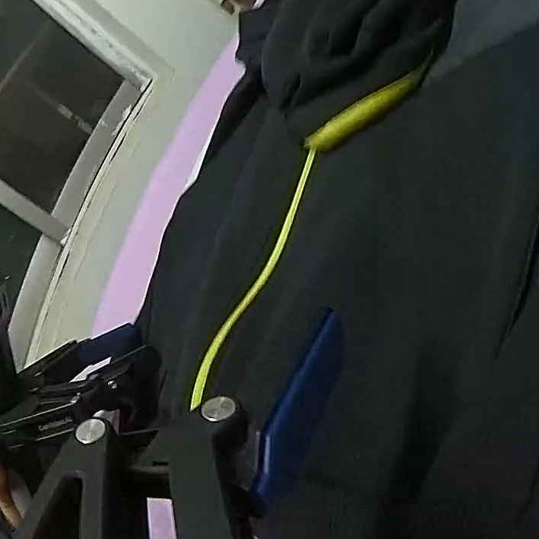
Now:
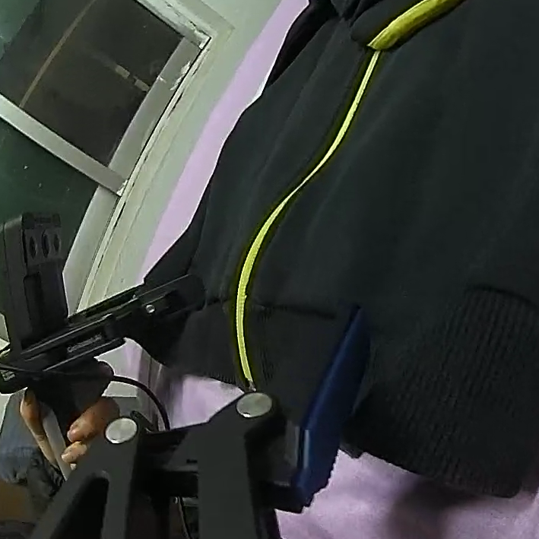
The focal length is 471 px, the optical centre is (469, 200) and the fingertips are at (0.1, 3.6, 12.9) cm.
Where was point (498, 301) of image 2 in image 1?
[462, 515]
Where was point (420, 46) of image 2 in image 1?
[358, 153]
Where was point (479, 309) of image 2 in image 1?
[443, 522]
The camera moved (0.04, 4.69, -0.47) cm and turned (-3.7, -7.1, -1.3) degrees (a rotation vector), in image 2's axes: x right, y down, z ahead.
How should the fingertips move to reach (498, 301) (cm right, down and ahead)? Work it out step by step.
Same point in image 1: (462, 515)
Lens distortion: too large to triangulate
Estimated depth ~ 11.7 cm
Right of the camera = (x - centre x) * depth / focal length = (498 - 469) * 11.7 / 471 = 0.7 cm
Down from the camera = (y - centre y) * depth / focal length = (301 - 200) * 11.7 / 471 = 2.5 cm
Offset = (right, down, depth) - fingertips = (0.7, 2.5, 11.7) - (0.1, 3.6, 12.9) = (0.6, -1.1, -1.2) cm
Between the fingers? maybe
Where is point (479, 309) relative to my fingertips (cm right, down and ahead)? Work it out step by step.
Same point in image 1: (443, 522)
Lens distortion: too large to triangulate
Estimated depth ~ 11.7 cm
Right of the camera = (x - centre x) * depth / focal length = (479 - 469) * 11.7 / 471 = 0.2 cm
Down from the camera = (y - centre y) * depth / focal length = (309 - 200) * 11.7 / 471 = 2.7 cm
Offset = (right, down, depth) - fingertips = (0.2, 2.7, 11.7) - (0.1, 3.6, 12.9) = (0.1, -0.9, -1.2) cm
Between the fingers? maybe
